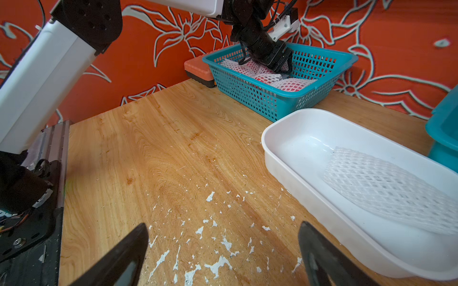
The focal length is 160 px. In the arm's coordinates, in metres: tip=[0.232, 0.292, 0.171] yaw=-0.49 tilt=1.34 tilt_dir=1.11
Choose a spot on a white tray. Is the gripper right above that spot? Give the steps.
White tray: at (399, 250)
Spot straight below the gripper: below the image
Error right in the image ≈ 0.215 m
Error up in the image ≈ 0.035 m
Image right, in the arm's axes = (cos(yaw), sin(yaw)) = (cos(-0.49), sin(-0.49)) = (0.882, -0.471)
Image up, in the arm's axes = (-sin(yaw), cos(yaw)) = (0.471, 0.882)
Move = error right · image right + error up · image up = 0.215 · (0.882, -0.471) + 0.035 · (0.471, 0.882) = (0.206, -0.070) m
Goal = tip + move = (0.232, 0.292) + (0.206, -0.070) = (0.438, 0.222) m
Distance to move = √(0.206² + (-0.070)²) = 0.218 m
Lined up (within 0.02 m)? 0.218 ≥ 0.02, so no
